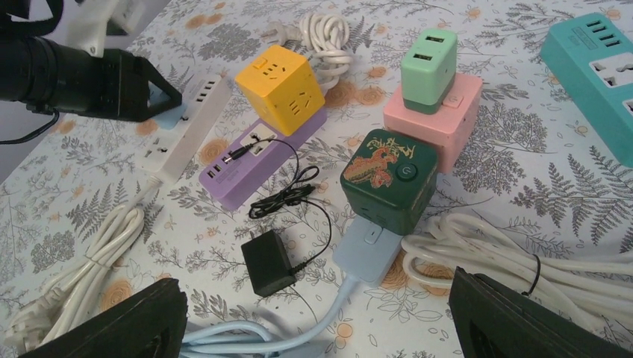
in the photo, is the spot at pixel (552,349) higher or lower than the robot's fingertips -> Lower
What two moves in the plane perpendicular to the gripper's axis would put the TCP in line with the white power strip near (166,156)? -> Left: 19.3 cm; down: 6.6 cm
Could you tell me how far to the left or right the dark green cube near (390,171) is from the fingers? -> Right: 4.5 cm
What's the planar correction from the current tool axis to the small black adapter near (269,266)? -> Left: 4.9 cm; down: 11.8 cm
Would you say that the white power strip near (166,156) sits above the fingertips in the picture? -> Yes
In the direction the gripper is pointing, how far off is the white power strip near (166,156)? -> Approximately 28.5 cm
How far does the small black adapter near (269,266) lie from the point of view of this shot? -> Approximately 28.3 cm
